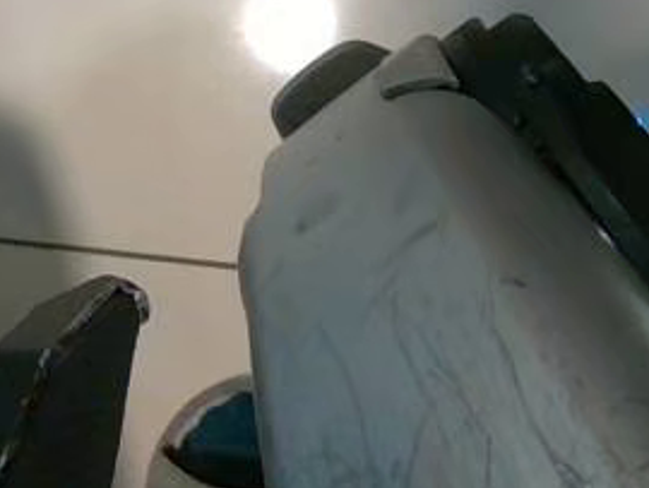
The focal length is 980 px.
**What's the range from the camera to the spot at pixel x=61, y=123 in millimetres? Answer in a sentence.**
From the lens, the spot at pixel x=61, y=123 is about 603 millimetres away.

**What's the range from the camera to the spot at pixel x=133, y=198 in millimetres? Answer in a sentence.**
From the lens, the spot at pixel x=133, y=198 is about 594 millimetres away.

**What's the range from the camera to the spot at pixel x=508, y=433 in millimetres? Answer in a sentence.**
From the lens, the spot at pixel x=508, y=433 is about 114 millimetres away.

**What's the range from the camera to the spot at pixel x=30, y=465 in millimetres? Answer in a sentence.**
From the lens, the spot at pixel x=30, y=465 is about 81 millimetres away.

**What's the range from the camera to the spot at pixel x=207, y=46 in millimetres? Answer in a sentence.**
From the lens, the spot at pixel x=207, y=46 is about 570 millimetres away.

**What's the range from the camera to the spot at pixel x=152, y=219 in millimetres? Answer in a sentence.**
From the lens, the spot at pixel x=152, y=219 is about 593 millimetres away.

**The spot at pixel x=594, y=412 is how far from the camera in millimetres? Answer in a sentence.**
From where the picture was taken, the spot at pixel x=594, y=412 is about 111 millimetres away.

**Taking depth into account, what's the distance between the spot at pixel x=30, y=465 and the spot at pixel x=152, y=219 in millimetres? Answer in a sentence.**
distance from the spot at pixel x=30, y=465 to the spot at pixel x=152, y=219 is roughly 519 millimetres

